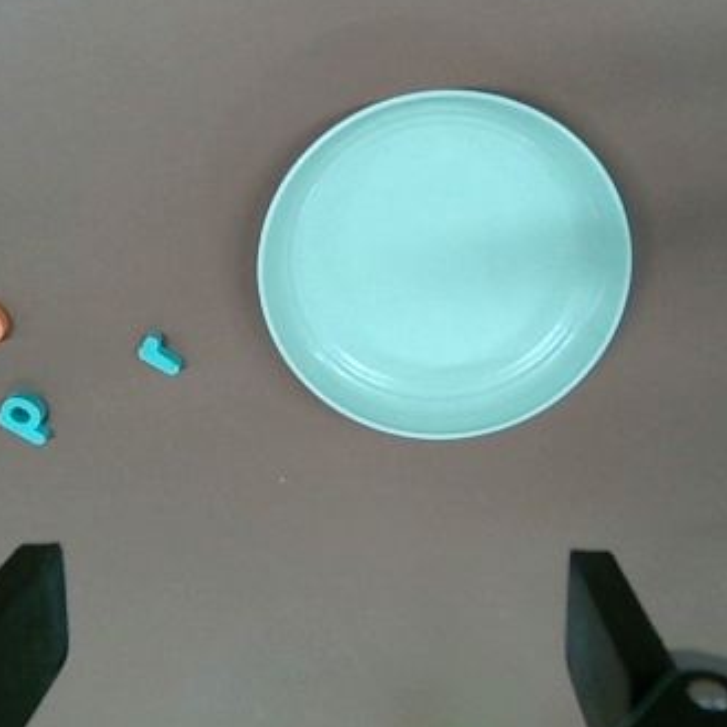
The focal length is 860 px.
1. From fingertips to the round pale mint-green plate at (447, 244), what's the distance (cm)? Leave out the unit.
31.9
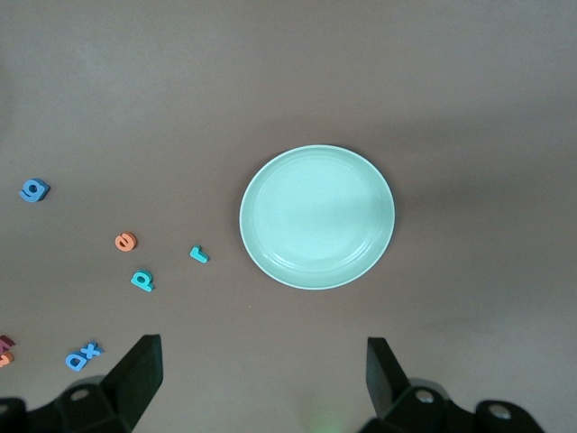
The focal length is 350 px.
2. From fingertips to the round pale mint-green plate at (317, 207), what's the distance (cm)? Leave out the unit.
31.2
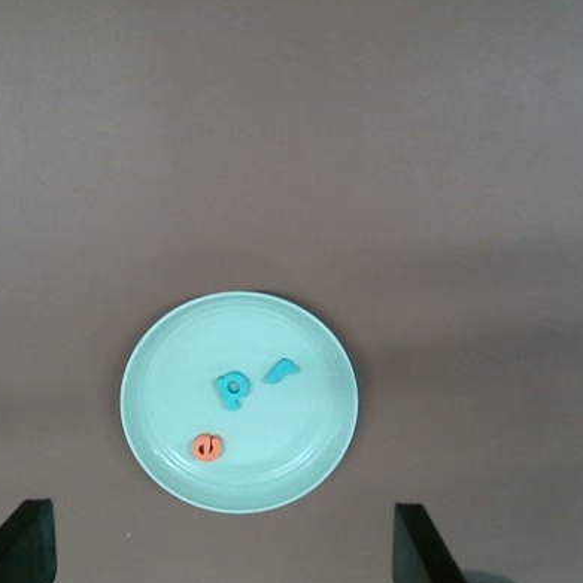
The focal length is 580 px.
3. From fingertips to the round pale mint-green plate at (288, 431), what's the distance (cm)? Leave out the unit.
35.4
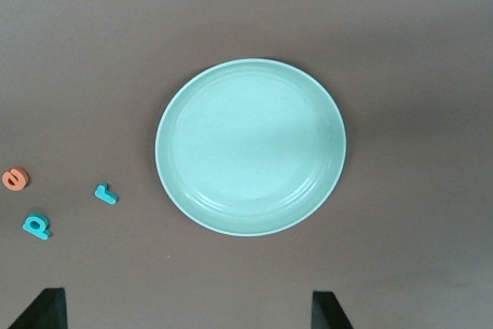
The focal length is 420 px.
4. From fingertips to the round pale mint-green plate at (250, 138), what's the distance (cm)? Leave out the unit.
30.1
